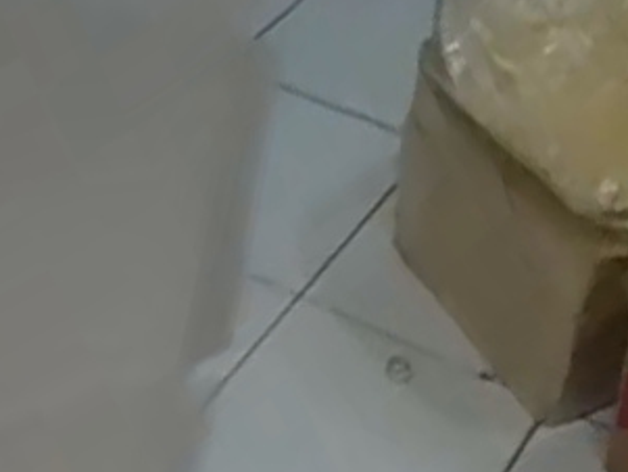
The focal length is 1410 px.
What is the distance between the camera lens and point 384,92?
199.0 centimetres

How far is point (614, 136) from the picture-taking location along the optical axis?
4.019ft

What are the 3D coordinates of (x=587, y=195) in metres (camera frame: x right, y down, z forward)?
(0.230, -0.034, 1.179)

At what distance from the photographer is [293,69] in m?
1.882

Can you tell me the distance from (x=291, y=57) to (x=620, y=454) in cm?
80.9

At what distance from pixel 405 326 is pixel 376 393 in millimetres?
89

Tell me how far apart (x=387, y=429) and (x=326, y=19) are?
2.437 ft

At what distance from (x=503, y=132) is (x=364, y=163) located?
24.3 centimetres

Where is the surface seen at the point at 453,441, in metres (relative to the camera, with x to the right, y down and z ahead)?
(0.129, 0.189, 1.287)

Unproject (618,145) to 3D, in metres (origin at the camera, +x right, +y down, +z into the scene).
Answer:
(0.265, -0.079, 1.220)

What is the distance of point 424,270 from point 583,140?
295mm

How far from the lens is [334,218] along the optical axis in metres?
1.438

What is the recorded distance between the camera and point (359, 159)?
1.415 metres

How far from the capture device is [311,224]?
1.409m

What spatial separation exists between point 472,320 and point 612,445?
202 millimetres

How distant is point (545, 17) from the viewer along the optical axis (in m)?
1.297

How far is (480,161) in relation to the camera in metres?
1.311

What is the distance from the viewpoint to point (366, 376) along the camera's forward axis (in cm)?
130.8

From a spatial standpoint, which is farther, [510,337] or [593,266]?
[510,337]
